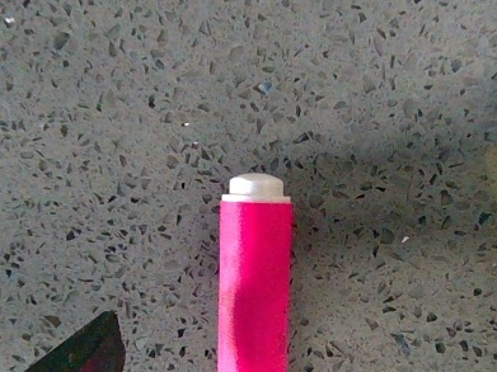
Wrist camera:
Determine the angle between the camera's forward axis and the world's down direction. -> Roughly 12°
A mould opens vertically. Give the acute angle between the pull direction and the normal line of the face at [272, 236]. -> Roughly 36°
